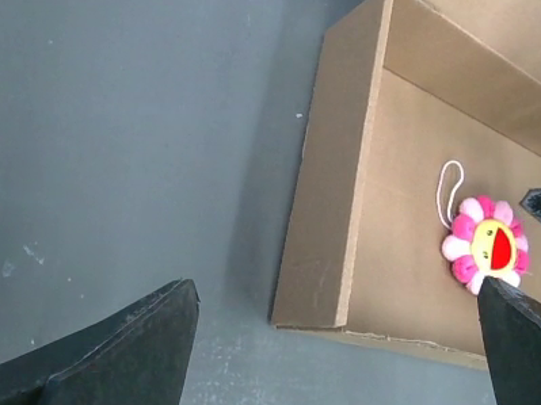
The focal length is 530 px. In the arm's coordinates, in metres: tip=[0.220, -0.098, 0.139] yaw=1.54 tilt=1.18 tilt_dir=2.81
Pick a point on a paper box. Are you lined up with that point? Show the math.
Paper box: at (537, 39)
Where the gripper would land if lowered vertically: (182, 308)
Error right in the image ~ 0.183 m
Error up in the image ~ 0.165 m
Image right, in the arm's axes = (cos(yaw), sin(yaw)) = (cos(1.54), sin(1.54)) = (0.031, 1.000)
Image up, in the arm's axes = (-sin(yaw), cos(yaw)) = (-1.000, 0.031)
Move = error right * image right + error up * image up = 0.183 * (0.031, 1.000) + 0.165 * (-1.000, 0.031) = (-0.159, 0.188) m
Target = tip + move = (0.220, -0.098) + (-0.159, 0.188) = (0.061, 0.090) m
Distance to move = sqrt((-0.159)**2 + 0.188**2) = 0.246 m
Lined up (within 0.02 m)? 0.246 >= 0.02, so no
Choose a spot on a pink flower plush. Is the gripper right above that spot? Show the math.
Pink flower plush: at (486, 243)
Where the gripper would land if lowered vertically: (182, 308)
Error right in the image ~ 0.197 m
Error up in the image ~ 0.048 m
Image right, in the arm's axes = (cos(yaw), sin(yaw)) = (cos(1.54), sin(1.54)) = (0.031, 1.000)
Image up, in the arm's axes = (-sin(yaw), cos(yaw)) = (-1.000, 0.031)
Move = error right * image right + error up * image up = 0.197 * (0.031, 1.000) + 0.048 * (-1.000, 0.031) = (-0.042, 0.198) m
Target = tip + move = (0.220, -0.098) + (-0.042, 0.198) = (0.178, 0.100) m
Distance to move = sqrt((-0.042)**2 + 0.198**2) = 0.202 m
Lined up (within 0.02 m)? 0.202 >= 0.02, so no
